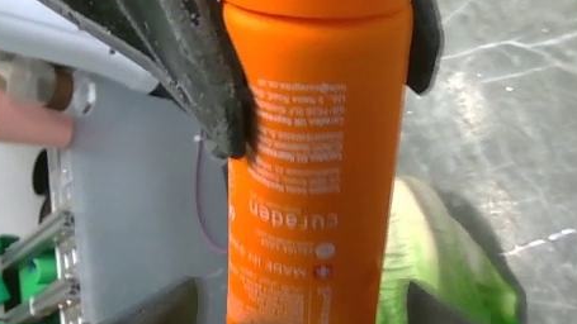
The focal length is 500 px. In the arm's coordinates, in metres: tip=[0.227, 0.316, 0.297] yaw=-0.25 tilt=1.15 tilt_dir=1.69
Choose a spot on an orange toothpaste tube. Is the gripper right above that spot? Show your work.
Orange toothpaste tube: pixel (317, 14)
Where the gripper would land: (551, 299)
Gap right in the picture ≈ 0.060 m (measured in the arm's xy plane; from this camera angle, the point appears left of the landing spot)
Gap up in the picture ≈ 0.035 m
Picture right, in the arm's axes = (cos(yaw), sin(yaw)) = (cos(-0.25), sin(-0.25)) = (0.969, -0.247)
Picture up, in the arm's axes = (-sin(yaw), cos(yaw)) = (0.247, 0.969)
Move = gap right × picture right + gap up × picture up = 0.060 × (0.969, -0.247) + 0.035 × (0.247, 0.969) = (0.067, 0.019) m
New position = tip + move = (0.227, 0.316) + (0.067, 0.019) = (0.294, 0.335) m
Length of the move = √(0.067² + 0.019²) = 0.070 m
Lined up (within 0.02 m)? 0.070 ≥ 0.02, so no
